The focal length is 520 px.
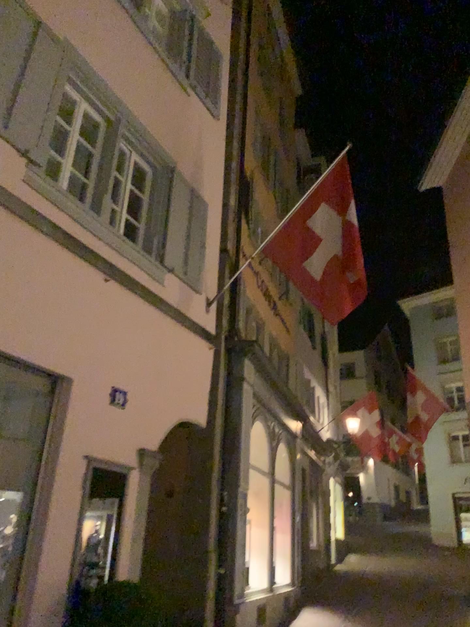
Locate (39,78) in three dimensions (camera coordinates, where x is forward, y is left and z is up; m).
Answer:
(4.15, 1.54, 1.81)

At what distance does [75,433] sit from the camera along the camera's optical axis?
3.99 meters

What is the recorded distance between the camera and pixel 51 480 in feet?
12.3

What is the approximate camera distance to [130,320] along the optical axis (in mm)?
4812

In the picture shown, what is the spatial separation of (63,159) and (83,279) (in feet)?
3.30

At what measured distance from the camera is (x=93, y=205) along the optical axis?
4.73 metres

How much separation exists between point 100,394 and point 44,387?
0.45m

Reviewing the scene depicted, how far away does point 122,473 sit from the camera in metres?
4.40

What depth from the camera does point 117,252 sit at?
4.77 meters

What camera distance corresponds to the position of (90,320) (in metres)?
4.34

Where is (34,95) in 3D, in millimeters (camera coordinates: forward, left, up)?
(4074, 1552, 1642)

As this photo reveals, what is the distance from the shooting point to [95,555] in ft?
13.1

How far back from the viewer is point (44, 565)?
11.6 ft

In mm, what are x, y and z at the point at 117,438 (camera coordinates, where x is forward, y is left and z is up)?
(4410, 980, -1105)
